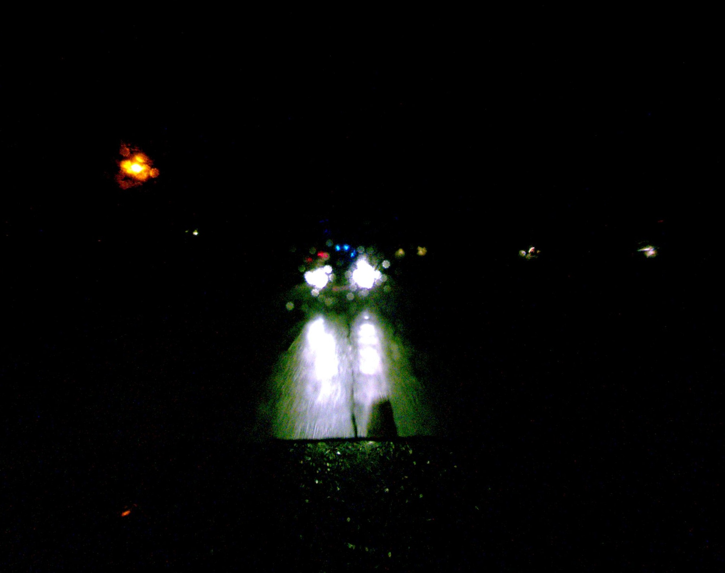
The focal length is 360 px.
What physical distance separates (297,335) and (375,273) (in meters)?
22.6

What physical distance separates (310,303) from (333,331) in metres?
4.90

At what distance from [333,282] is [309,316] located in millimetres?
1633

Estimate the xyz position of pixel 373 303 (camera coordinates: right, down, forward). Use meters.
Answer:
(0.31, 0.57, 12.01)

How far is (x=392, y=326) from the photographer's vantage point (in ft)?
27.0

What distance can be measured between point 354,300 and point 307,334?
5.43 meters

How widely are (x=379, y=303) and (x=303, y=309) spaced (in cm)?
247

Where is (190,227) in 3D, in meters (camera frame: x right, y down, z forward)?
(-12.41, -4.15, 24.81)

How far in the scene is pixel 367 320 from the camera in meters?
8.99

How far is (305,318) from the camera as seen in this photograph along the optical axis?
963cm

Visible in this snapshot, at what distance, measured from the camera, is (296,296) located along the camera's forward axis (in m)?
15.0

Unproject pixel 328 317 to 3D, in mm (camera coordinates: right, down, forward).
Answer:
(-1095, 957, 11037)

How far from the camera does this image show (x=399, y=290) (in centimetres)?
1570

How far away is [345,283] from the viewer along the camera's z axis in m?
11.2

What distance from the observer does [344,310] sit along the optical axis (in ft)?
36.3

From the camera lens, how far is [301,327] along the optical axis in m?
8.44

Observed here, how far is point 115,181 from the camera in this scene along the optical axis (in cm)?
5180
